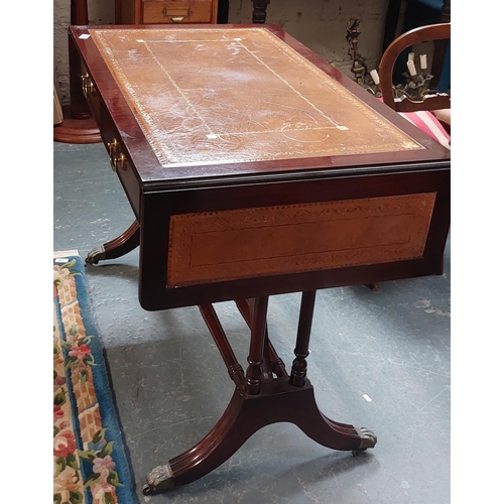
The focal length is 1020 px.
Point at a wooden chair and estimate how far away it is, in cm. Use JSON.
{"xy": [423, 104], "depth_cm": 294.9}
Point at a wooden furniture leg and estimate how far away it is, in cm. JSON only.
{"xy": [259, 400], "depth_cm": 228.7}
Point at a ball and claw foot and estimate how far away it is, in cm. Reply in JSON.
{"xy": [159, 480], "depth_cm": 225.8}
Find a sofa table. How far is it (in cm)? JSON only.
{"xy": [259, 198], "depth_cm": 190.1}
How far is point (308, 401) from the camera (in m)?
2.335
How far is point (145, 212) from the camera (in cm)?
183.7
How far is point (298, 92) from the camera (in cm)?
228.2
